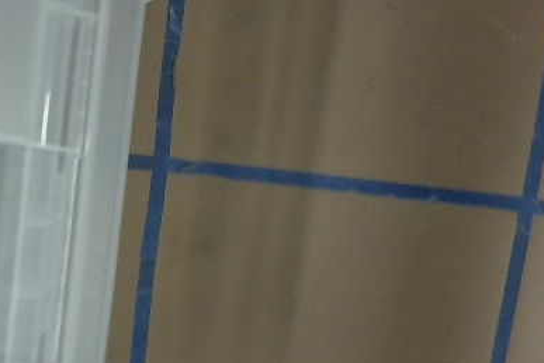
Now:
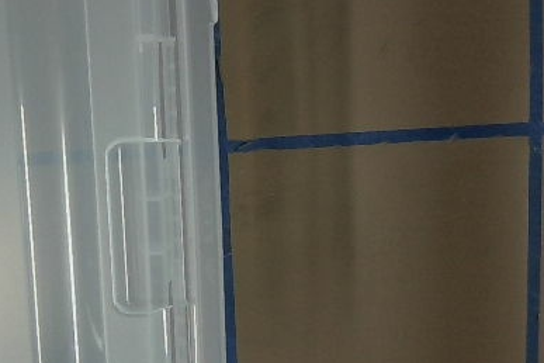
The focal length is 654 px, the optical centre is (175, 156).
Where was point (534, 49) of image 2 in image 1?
[542, 114]
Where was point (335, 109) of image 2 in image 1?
[302, 142]
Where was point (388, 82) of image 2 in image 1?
[369, 122]
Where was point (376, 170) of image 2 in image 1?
[336, 222]
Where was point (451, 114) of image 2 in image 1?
[435, 172]
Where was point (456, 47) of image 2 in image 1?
[453, 95]
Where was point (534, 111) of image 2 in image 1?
[530, 185]
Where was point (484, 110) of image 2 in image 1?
[472, 174]
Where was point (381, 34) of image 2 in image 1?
[370, 65]
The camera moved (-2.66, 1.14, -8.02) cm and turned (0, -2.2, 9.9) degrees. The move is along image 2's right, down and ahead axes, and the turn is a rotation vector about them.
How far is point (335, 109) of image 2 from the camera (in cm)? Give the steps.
In image 1: (302, 142)
Lens distortion: small
With the camera's turn undone = (302, 142) rotated by (0, 2.2, -9.9) degrees = (324, 118)
Parallax in x = 324 − 335 = -11 px
Pixels from centre = 324 − 175 = 149 px
Depth = (focal length × move right − pixels from centre × move ahead) / parallax = (654 × (-2.66) − 149 × (-8.02)) / (-11) = (-1739.64 − (-1194.98)) / (-11) = -544.66 / (-11) = 49.5 cm
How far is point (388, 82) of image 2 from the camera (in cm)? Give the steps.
In image 1: (369, 122)
Lens distortion: small
With the camera's turn undone = (369, 122) rotated by (0, 2.2, -9.9) degrees = (388, 86)
Parallax in y = 86 − 82 = 4 px, too small to triangulate
Estimated depth ≈ 48.8 cm
